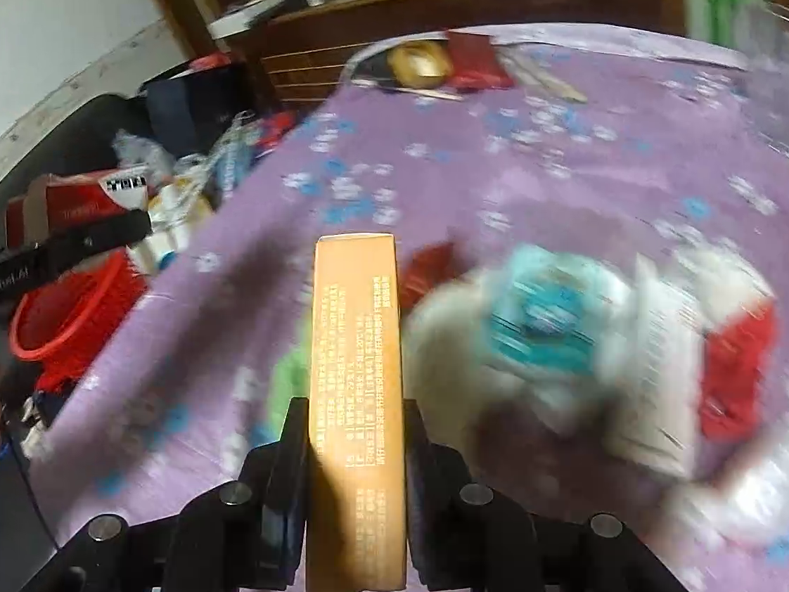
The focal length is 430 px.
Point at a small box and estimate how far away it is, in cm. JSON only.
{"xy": [358, 519], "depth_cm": 8.9}
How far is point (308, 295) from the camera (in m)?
0.344
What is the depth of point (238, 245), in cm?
42.3
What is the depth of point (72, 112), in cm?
123.7
